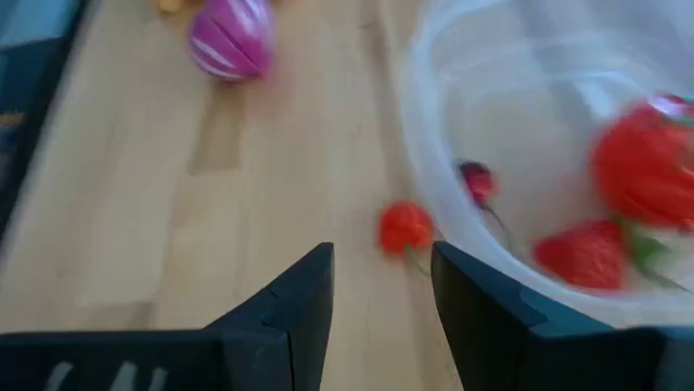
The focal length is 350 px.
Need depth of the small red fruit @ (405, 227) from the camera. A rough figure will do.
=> around 16 centimeters
